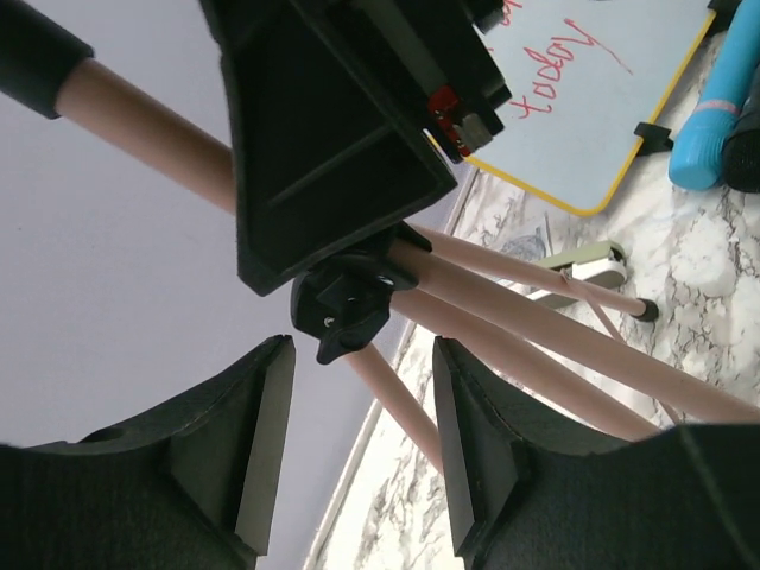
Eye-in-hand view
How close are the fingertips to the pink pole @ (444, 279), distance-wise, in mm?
35 mm
